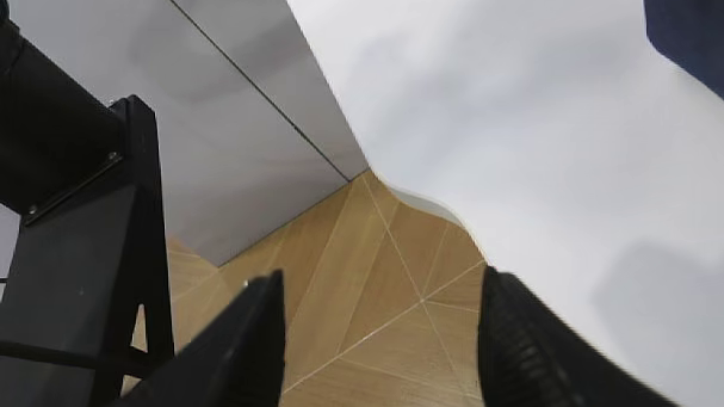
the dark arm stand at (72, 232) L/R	Left.
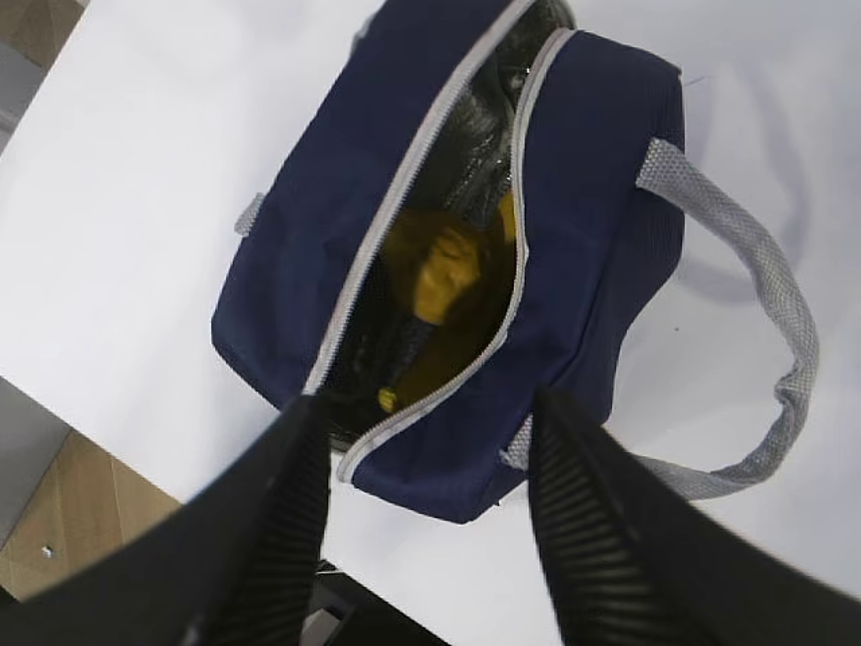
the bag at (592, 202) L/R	Right.
